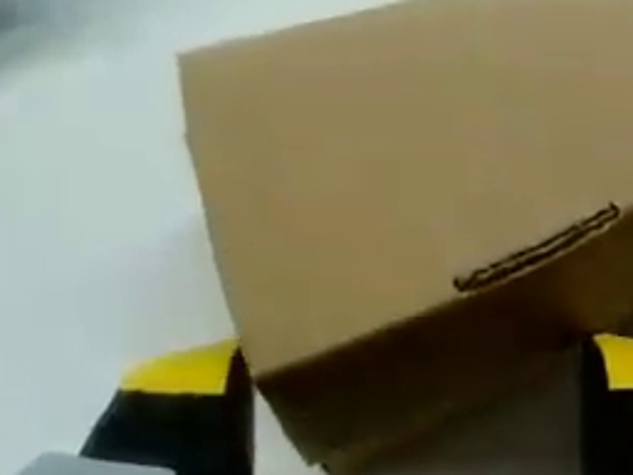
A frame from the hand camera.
estimated depth of the brown cardboard shoe box at pixel <513, 194> = 10.3 cm
deeper object, the surface at <144, 213> vs the surface at <124, 72> = the surface at <124, 72>
sensor-to-surface at <191, 233> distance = 26.1 cm
the surface at <218, 213> range from camera = 11.7 cm
the surface at <352, 110> ↔ the brown cardboard shoe box at pixel <513, 194> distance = 5.1 cm
the surface at <352, 110> range from camera = 13.4 cm
the surface at <421, 270> depth value = 9.4 cm
